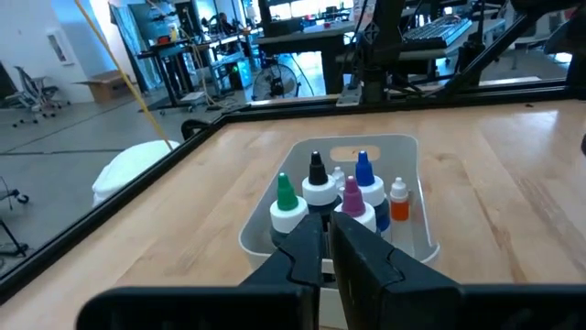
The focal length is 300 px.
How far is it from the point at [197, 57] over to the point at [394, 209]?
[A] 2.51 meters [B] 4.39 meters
B
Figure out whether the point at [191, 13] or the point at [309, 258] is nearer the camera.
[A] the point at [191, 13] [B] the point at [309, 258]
B
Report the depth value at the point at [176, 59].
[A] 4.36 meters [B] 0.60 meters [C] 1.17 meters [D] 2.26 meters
A
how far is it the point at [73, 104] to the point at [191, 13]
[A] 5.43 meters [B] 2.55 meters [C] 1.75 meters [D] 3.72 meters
D
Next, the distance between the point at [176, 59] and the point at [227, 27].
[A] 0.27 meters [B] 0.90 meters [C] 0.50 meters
B
